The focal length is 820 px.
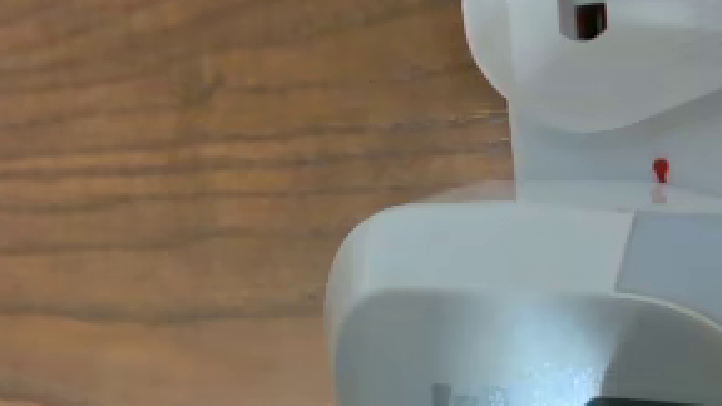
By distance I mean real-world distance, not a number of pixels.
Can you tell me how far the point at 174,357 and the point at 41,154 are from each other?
0.06 metres

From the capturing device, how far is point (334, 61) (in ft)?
0.51

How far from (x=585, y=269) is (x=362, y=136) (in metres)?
0.09

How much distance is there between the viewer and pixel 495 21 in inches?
4.07

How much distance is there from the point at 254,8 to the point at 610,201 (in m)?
0.09

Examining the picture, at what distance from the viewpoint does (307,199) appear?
166 mm

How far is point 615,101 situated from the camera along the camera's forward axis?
0.319ft

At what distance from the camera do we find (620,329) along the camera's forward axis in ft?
0.23

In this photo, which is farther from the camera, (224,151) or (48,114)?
(48,114)

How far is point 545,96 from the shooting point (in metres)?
0.10

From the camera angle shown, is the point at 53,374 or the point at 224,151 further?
the point at 53,374

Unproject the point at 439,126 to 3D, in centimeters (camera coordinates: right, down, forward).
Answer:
(1.4, -1.3, 14.5)

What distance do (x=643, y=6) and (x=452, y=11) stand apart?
5.1 cm

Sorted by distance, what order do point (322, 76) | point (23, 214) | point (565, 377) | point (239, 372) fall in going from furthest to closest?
point (23, 214) → point (239, 372) → point (322, 76) → point (565, 377)

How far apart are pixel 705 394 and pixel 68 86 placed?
170 millimetres

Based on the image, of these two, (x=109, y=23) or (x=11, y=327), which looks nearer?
(x=109, y=23)

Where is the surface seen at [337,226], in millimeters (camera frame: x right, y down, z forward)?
(-4, 5, 163)

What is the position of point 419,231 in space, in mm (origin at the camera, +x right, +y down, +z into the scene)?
(7, 3, 89)

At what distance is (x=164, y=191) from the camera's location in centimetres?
18.9

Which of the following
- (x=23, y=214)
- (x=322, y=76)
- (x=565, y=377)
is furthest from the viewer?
(x=23, y=214)

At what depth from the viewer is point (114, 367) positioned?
21.1cm

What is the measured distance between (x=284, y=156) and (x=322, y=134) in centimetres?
1.1

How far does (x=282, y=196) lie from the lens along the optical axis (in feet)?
0.56
